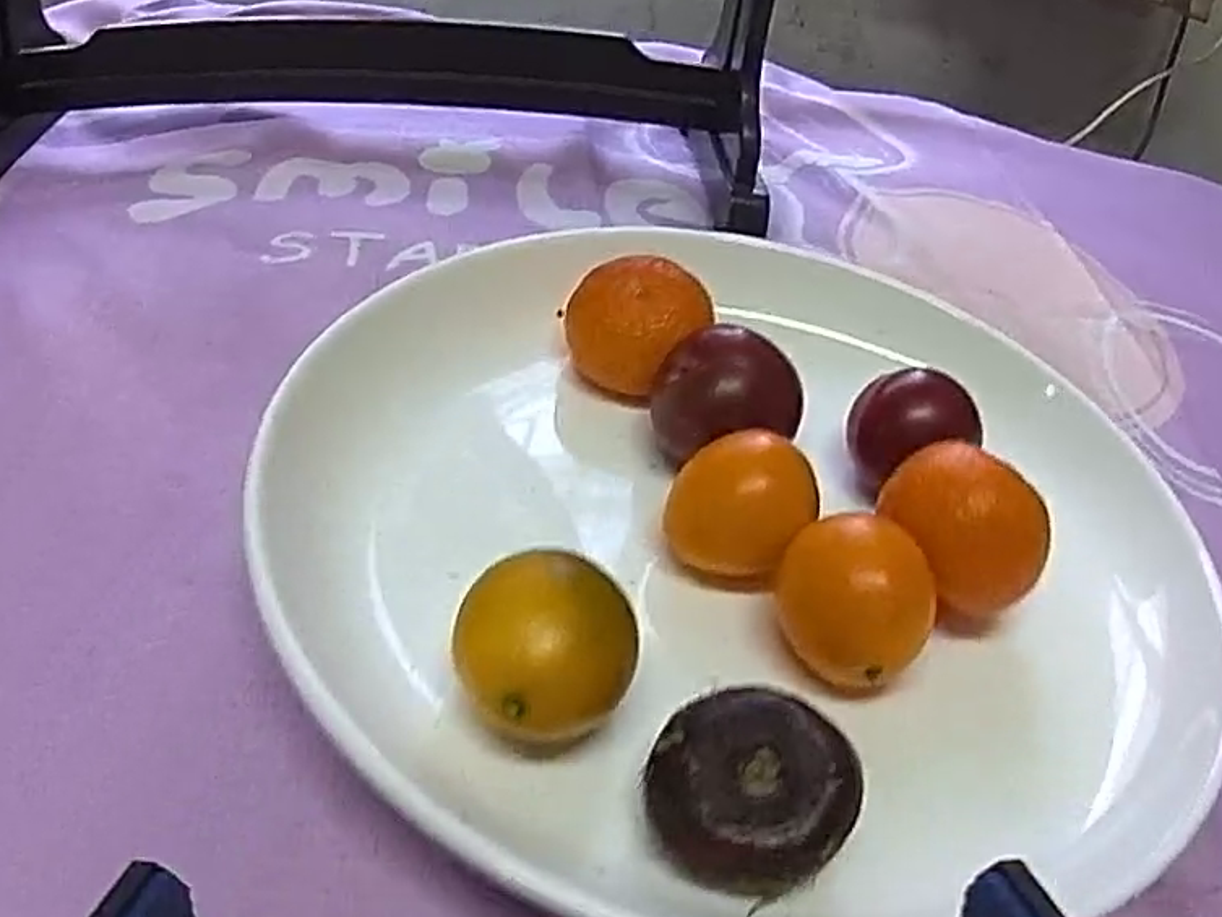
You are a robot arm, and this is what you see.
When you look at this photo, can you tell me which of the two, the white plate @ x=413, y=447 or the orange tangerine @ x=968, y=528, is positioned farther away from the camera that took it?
the white plate
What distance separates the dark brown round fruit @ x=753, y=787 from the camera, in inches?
7.3 inches
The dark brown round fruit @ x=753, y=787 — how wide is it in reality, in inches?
1.7 inches
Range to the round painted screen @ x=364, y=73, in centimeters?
38.9 centimeters
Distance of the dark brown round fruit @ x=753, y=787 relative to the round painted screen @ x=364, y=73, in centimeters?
36.0 centimeters
